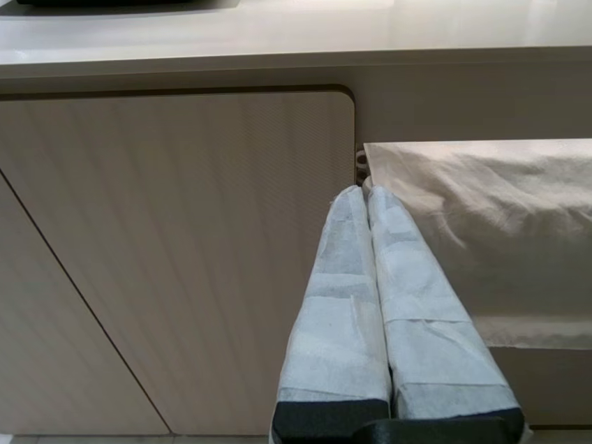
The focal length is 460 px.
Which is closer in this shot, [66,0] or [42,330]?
[66,0]

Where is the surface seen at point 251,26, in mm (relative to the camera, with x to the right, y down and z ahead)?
(-46, -207, 484)

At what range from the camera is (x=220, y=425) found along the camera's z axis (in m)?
1.001

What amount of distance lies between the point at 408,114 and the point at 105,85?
0.309 m

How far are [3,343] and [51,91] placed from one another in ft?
1.781

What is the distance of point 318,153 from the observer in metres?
0.490

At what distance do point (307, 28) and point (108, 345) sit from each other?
0.618 meters

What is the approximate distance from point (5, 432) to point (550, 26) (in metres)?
1.340

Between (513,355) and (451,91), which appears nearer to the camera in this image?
(451,91)

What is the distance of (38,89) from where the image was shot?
481 mm

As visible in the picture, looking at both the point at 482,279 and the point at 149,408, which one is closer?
the point at 482,279

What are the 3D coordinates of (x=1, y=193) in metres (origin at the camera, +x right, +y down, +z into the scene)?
(-0.352, -0.035, 0.568)

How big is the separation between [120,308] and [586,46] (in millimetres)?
689

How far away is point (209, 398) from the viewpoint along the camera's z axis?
911 mm

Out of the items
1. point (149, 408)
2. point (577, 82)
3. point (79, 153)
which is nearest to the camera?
point (577, 82)

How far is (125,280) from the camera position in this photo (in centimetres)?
66.3

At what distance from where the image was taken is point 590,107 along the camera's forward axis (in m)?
0.442

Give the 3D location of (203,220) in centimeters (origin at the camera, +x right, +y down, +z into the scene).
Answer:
(-11.3, -0.2, 57.0)

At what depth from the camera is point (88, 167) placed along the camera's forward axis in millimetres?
527

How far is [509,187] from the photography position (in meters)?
0.729

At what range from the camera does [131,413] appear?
982mm

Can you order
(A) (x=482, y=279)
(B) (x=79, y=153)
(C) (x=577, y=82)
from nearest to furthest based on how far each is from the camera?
(C) (x=577, y=82)
(B) (x=79, y=153)
(A) (x=482, y=279)

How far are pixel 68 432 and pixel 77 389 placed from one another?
24.4 cm
